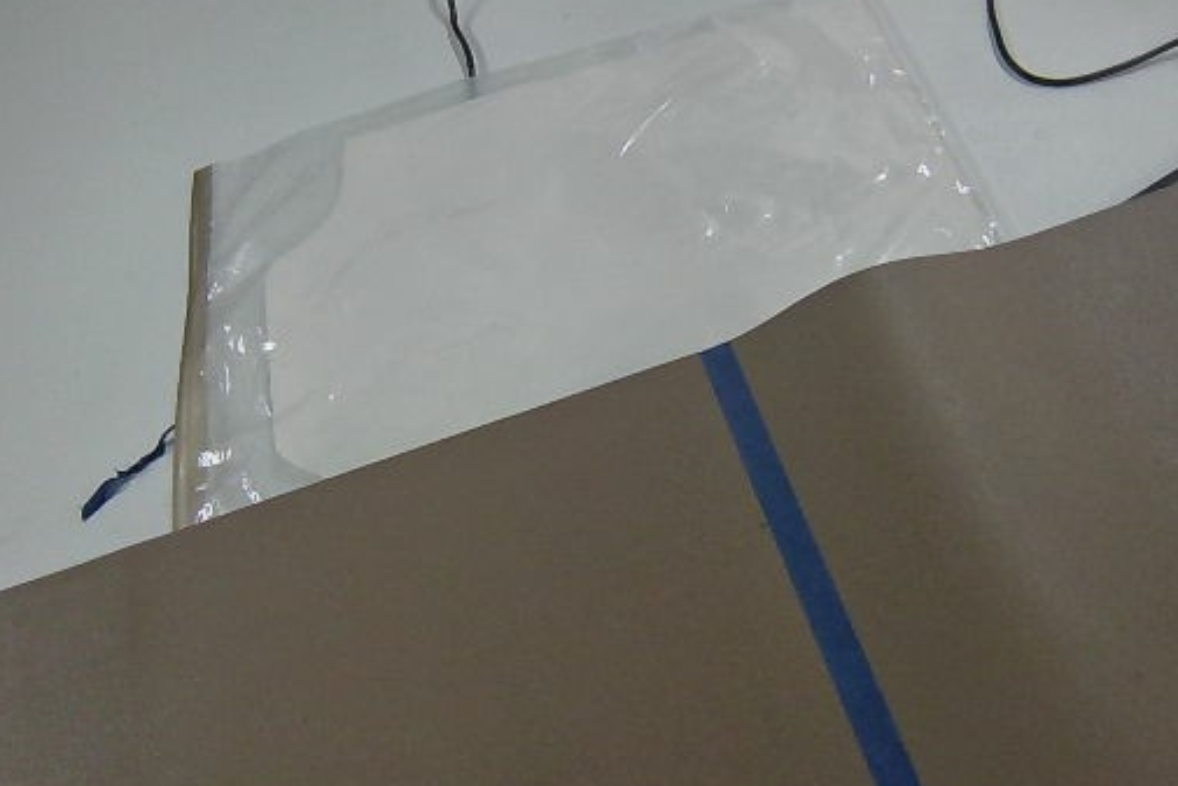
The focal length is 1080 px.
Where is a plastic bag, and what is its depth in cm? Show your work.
Position in the image: (458, 257)
Endpoints: (185, 349), (925, 97)
Size in the image = sqrt((925 - 185)^2 + (349 - 97)^2) = 782 px
Actual size ≈ 37.7 cm
Distance from the camera = focal length * actual size / size in the image = 1080 * 37.7 / 782 = 52.1 cm
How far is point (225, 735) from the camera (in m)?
0.30
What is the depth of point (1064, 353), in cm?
31.2
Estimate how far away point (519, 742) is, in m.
0.28
